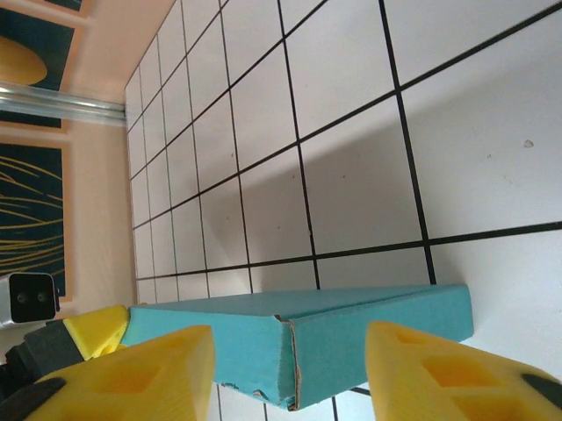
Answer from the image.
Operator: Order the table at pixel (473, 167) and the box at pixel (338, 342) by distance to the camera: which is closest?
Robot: the box
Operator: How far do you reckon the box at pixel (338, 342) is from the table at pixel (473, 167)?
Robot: 13 cm
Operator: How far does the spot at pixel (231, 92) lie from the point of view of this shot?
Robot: 39 cm
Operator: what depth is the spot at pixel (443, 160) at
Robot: 20 cm
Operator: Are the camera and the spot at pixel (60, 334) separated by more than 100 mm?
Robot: yes
